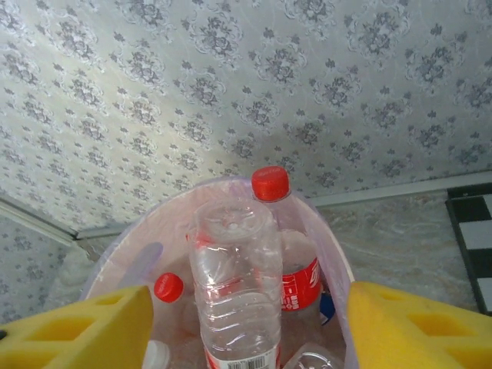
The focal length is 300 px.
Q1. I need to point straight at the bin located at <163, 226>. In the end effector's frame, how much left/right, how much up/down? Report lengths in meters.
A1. 0.094 m left, then 0.113 m down

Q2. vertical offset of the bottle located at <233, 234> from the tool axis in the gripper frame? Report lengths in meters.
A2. 0.045 m down

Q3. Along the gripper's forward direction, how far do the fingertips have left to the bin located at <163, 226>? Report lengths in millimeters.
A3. 214 mm

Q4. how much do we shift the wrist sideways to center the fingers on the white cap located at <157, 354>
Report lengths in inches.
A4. 3.2 in left

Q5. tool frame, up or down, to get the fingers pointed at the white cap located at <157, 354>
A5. down

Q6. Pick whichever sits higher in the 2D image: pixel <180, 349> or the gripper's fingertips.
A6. the gripper's fingertips

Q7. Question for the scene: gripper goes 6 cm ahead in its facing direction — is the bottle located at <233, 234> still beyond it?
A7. yes

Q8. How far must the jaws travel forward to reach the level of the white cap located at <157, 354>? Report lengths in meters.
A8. 0.112 m

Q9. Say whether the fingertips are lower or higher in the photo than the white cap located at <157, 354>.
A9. higher

